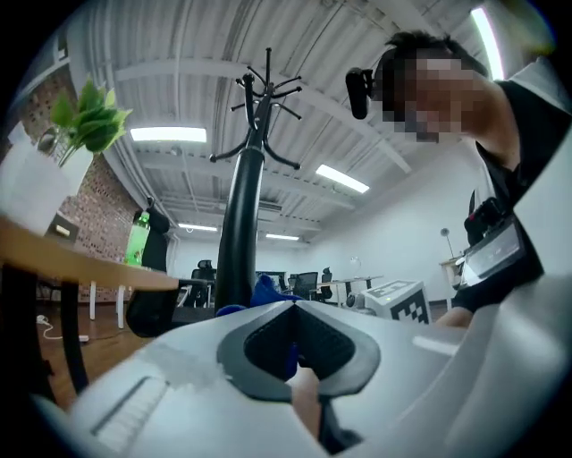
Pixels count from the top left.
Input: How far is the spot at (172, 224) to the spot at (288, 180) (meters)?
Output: ~4.15 m
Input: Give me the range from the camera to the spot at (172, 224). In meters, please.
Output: ~3.66 m
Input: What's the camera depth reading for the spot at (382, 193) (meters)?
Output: ~2.93 m
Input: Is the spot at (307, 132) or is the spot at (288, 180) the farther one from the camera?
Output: the spot at (288, 180)
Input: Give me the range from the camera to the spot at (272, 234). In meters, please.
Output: ~4.69 m
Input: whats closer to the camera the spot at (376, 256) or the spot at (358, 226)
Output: the spot at (376, 256)
